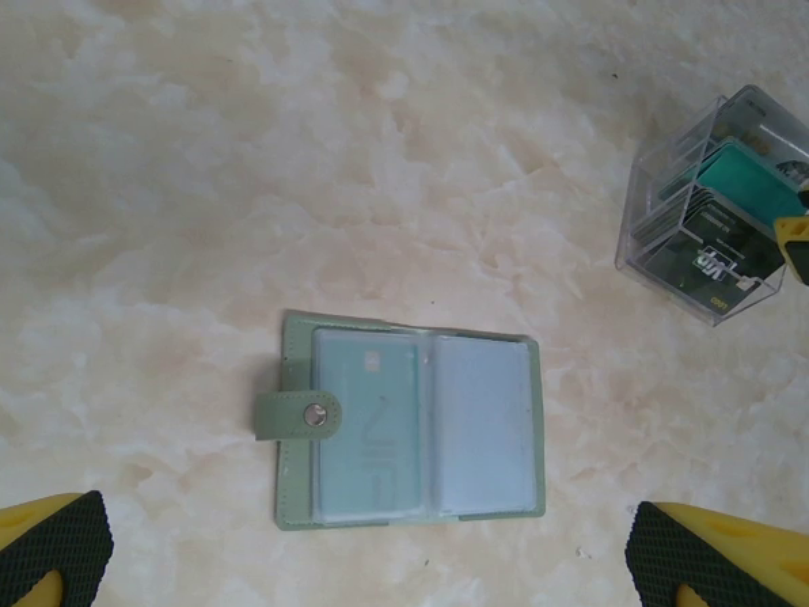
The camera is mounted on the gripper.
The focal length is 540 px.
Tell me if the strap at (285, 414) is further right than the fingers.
Nope

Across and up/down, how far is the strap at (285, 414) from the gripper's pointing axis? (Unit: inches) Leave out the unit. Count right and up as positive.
[-1.5, -2.7]

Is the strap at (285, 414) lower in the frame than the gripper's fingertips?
Nope

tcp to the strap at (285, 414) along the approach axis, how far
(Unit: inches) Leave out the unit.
5.1

